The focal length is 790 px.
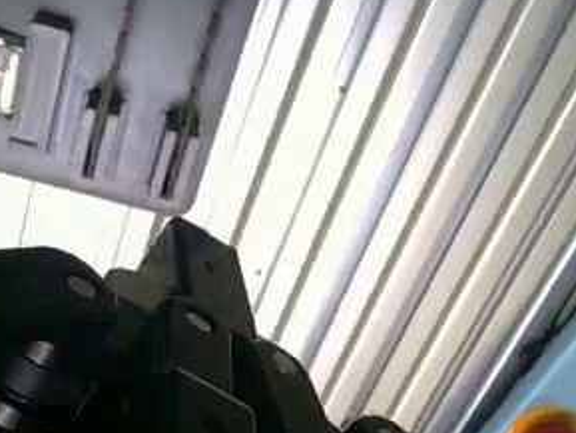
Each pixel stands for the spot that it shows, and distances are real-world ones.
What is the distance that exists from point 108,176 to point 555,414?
10.01 inches

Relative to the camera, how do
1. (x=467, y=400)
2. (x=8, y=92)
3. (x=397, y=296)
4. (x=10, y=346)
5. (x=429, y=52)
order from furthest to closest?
1. (x=467, y=400)
2. (x=397, y=296)
3. (x=429, y=52)
4. (x=8, y=92)
5. (x=10, y=346)

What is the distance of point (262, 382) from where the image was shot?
113 millimetres

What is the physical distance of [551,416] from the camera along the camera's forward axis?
16.38 inches

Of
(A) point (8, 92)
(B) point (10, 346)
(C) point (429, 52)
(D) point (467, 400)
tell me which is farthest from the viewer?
(D) point (467, 400)

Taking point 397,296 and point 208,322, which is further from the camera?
point 397,296

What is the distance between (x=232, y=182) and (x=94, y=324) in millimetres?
280

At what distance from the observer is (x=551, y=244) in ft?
1.36

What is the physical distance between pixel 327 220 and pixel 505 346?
0.12 m

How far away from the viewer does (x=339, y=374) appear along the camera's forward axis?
435mm

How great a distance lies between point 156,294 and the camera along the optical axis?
12.5 cm

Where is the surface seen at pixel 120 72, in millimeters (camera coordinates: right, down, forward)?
(-73, -62, 343)

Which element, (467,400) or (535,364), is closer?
(535,364)

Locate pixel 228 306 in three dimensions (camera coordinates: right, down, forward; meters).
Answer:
(-0.010, 0.015, 0.130)

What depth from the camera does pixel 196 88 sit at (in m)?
0.35

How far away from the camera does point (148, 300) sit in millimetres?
121

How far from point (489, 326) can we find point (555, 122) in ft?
0.36

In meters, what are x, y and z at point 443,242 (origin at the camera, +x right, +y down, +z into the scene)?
(0.076, 0.014, 0.408)

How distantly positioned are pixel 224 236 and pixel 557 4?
0.581 feet

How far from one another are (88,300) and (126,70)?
253 millimetres

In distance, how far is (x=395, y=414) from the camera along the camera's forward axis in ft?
1.47

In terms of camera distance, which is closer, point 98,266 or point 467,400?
point 98,266

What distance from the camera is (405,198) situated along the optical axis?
15.58 inches
